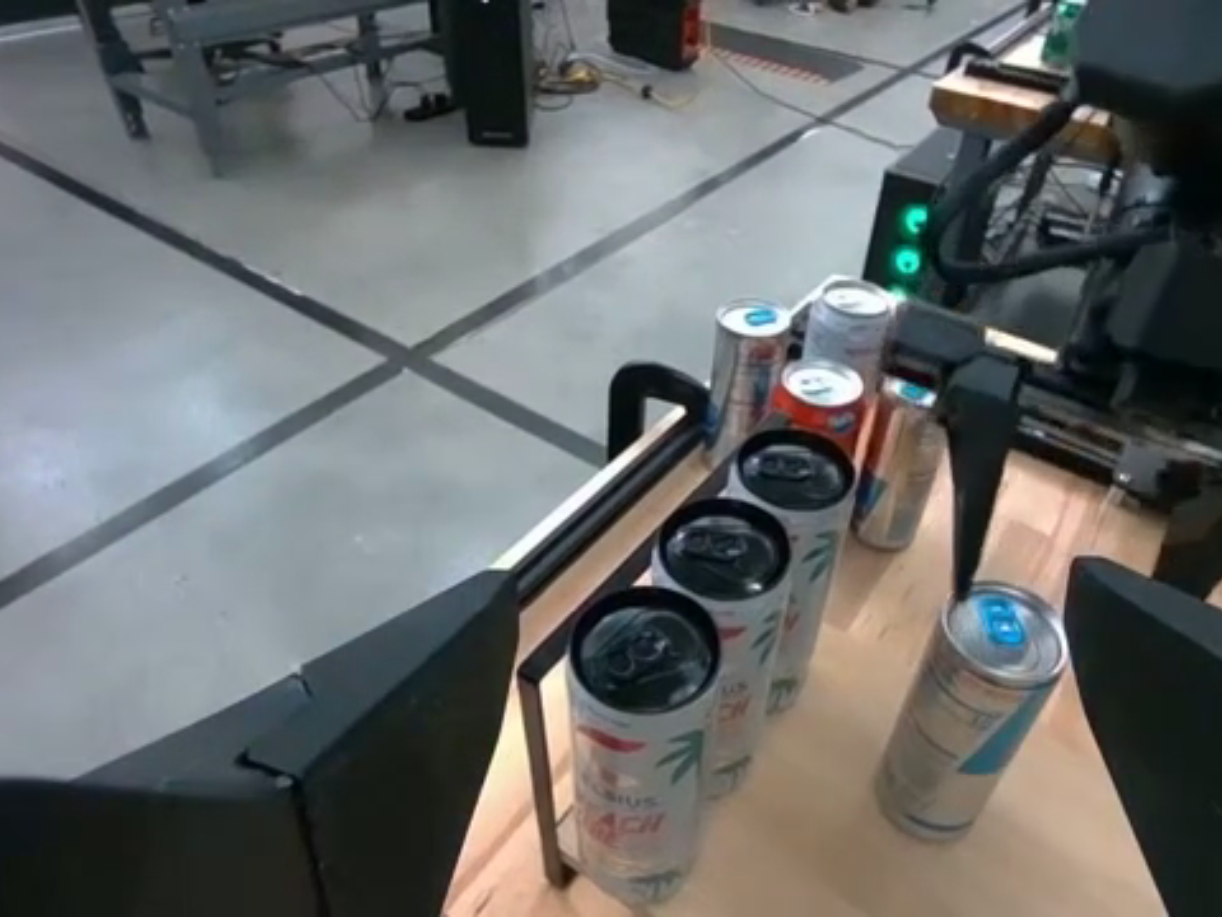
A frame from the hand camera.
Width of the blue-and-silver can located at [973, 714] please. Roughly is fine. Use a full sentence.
The estimated width of the blue-and-silver can located at [973, 714] is 5 centimeters.

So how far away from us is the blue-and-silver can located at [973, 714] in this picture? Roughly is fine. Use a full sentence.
The z-distance from the camera to the blue-and-silver can located at [973, 714] is 34 centimeters.

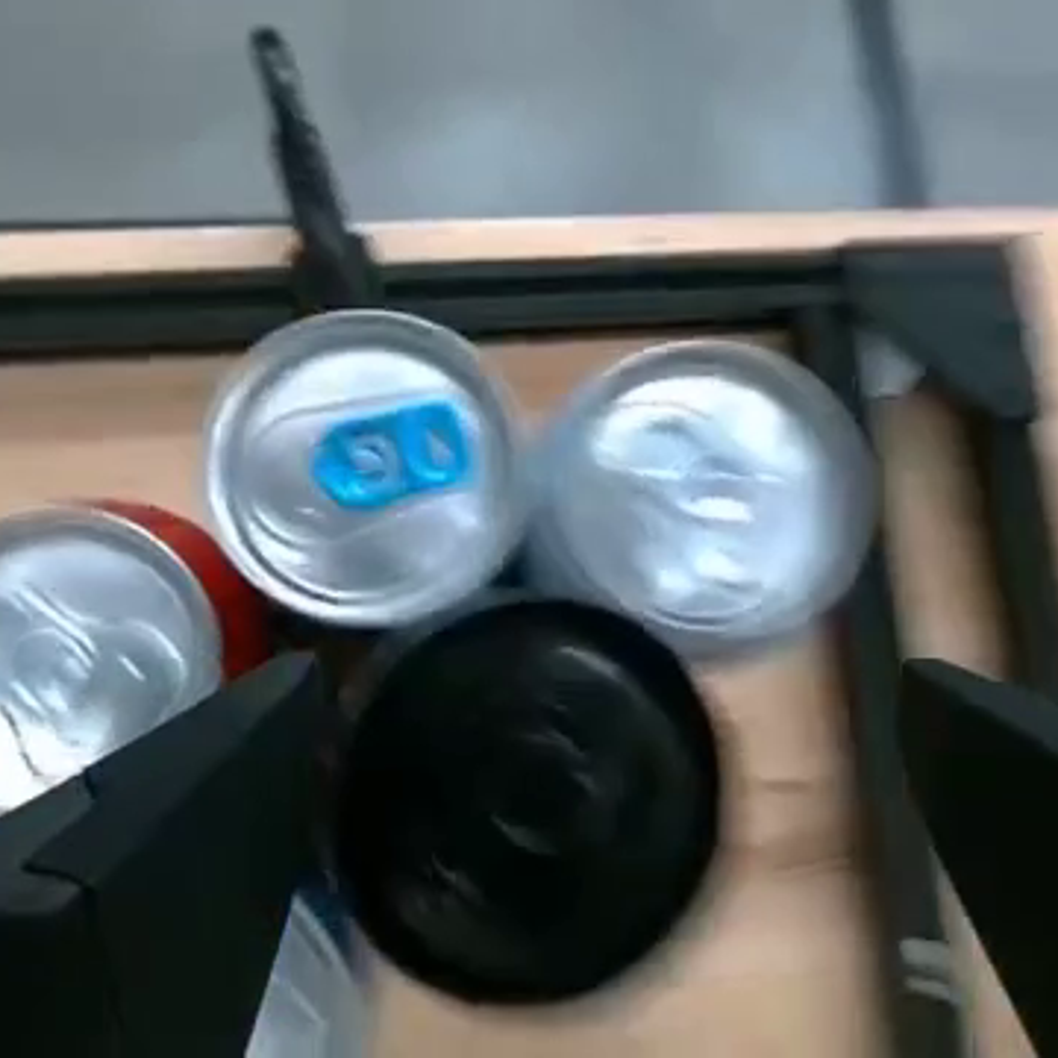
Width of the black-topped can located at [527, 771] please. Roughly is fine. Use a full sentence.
The estimated width of the black-topped can located at [527, 771] is 5 centimeters.

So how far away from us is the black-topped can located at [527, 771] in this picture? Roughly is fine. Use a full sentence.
The z-distance from the camera to the black-topped can located at [527, 771] is 13 centimeters.

